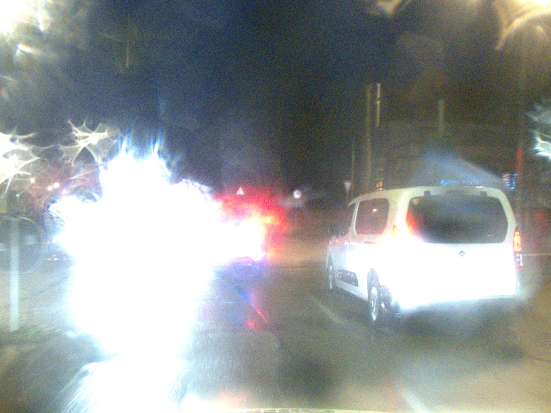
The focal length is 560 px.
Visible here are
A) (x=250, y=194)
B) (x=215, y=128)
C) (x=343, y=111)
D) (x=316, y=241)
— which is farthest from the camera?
(x=250, y=194)

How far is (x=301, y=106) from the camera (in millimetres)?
36059

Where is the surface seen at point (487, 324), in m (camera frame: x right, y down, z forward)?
(2.36, 1.26, 6.27)

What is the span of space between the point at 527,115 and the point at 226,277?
33.4ft

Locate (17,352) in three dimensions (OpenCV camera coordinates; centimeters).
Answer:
(-266, 143, 567)

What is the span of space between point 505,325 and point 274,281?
6730 mm

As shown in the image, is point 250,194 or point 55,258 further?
point 250,194

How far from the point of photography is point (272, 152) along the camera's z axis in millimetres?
35776

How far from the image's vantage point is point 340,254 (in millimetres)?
9813

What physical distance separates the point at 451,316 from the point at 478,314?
0.30 metres

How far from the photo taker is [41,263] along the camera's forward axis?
598cm

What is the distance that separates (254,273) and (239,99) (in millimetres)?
30096

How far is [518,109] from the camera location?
16600mm

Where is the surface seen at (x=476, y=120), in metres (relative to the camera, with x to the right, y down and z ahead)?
(15.54, -6.32, 43.32)

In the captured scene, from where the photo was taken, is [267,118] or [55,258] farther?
[267,118]

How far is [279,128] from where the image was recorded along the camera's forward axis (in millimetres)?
36079

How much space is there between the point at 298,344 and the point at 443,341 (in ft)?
5.78

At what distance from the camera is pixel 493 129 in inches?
1671

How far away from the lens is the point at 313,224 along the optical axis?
3620cm

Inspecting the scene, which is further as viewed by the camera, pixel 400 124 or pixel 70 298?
pixel 400 124

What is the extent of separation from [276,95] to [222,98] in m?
5.05

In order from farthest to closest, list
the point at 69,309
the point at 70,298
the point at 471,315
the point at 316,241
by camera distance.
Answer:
1. the point at 316,241
2. the point at 70,298
3. the point at 69,309
4. the point at 471,315

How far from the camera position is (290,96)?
35.8 meters
